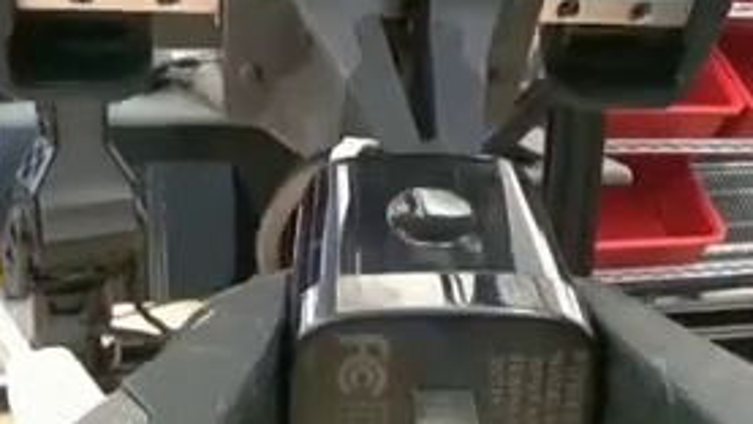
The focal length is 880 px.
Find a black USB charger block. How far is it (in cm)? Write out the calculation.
Pixel: (428, 343)
Edge pixels: (289, 381), (593, 381)
Span in pixels = 593 - 289 = 304 px
True span ≈ 3.0 cm
Depth = focal length × true span / span in pixels = 880 × 3.0 / 304 = 8.7 cm
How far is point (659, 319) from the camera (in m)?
0.092
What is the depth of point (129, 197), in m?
0.580
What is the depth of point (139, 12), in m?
0.216
